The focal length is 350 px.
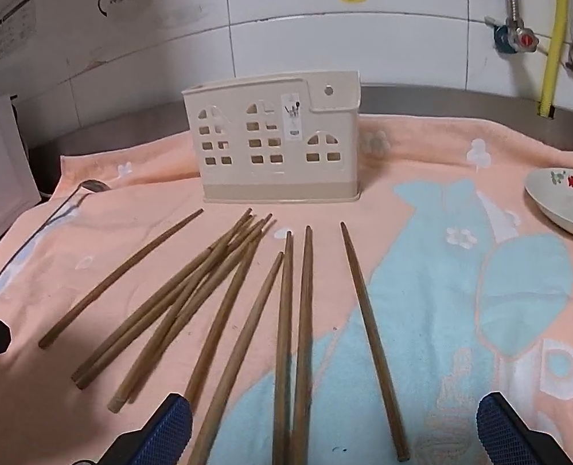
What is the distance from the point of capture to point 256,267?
0.994 feet

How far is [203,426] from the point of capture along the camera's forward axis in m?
0.172

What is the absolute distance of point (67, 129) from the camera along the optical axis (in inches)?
23.16

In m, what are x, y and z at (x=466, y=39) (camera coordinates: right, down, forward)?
(0.232, -0.282, 0.393)

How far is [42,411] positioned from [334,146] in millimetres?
360

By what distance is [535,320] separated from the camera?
7.91 inches

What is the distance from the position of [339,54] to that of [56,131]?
558 millimetres

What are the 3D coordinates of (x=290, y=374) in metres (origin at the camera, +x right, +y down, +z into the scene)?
(0.001, 0.086, 0.201)

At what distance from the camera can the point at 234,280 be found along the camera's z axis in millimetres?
281

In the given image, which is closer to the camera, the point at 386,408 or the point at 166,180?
the point at 386,408

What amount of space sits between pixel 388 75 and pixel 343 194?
0.205 m

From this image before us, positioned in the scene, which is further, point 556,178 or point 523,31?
point 556,178

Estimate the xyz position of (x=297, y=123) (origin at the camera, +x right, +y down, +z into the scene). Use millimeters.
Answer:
(10, -114, 358)

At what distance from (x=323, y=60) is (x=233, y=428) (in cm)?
46.2

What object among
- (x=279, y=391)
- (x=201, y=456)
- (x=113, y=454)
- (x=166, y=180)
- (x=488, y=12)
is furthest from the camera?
(x=166, y=180)

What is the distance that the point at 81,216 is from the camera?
0.464 m

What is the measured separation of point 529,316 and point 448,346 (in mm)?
73

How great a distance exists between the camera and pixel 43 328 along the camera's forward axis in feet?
0.883

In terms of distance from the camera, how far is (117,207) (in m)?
0.474

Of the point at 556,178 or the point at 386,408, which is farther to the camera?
the point at 556,178

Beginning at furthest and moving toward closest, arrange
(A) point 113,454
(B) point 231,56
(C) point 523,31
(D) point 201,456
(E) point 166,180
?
(E) point 166,180 > (B) point 231,56 > (C) point 523,31 > (D) point 201,456 > (A) point 113,454

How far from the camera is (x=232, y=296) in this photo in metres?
0.267

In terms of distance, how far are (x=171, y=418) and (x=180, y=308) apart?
0.597ft
